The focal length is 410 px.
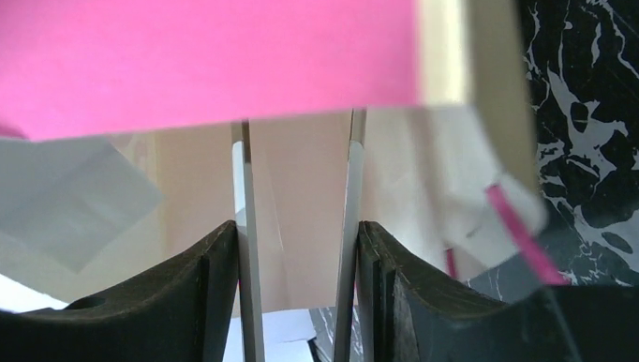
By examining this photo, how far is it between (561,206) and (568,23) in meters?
0.064

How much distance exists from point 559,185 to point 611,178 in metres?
0.020

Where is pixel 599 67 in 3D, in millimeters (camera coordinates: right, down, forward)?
(85, -34, 122)

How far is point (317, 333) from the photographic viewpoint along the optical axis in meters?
0.697

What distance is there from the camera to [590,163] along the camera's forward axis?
0.436ft

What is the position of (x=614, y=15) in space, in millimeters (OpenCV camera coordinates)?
(83, -47, 114)

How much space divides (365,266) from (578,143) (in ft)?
0.272

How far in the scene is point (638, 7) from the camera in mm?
108

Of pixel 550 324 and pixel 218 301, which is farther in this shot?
pixel 218 301

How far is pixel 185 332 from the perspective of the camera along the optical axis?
90 mm

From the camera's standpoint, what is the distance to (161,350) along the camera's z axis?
0.251 feet

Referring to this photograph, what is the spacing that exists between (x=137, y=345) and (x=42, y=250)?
9.8 cm

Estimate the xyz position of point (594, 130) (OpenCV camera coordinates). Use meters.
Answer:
(0.088, -0.016, 0.129)

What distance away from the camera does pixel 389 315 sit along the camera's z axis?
96 millimetres

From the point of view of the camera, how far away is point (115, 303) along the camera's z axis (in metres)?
0.077

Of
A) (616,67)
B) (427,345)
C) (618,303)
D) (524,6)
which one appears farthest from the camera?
(524,6)

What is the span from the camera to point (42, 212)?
5.31 inches

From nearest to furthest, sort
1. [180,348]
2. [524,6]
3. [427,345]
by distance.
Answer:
[427,345] → [180,348] → [524,6]

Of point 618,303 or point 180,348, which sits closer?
point 618,303

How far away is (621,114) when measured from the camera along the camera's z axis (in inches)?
4.70

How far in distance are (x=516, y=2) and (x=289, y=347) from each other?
2.397 feet
